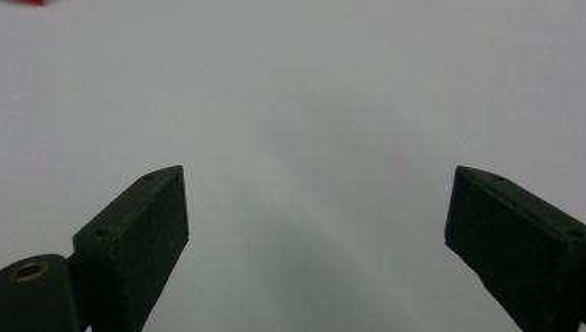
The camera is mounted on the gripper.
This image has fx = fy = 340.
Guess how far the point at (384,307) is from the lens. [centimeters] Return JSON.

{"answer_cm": 13.7}

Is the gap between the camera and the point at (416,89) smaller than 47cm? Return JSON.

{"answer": true}

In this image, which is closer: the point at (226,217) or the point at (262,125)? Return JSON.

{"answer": "point at (226,217)"}

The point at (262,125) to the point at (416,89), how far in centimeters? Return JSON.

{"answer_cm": 9.8}

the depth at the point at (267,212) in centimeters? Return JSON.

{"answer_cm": 14.9}

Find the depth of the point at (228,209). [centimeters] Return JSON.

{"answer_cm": 14.7}

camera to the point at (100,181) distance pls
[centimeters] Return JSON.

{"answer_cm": 14.3}

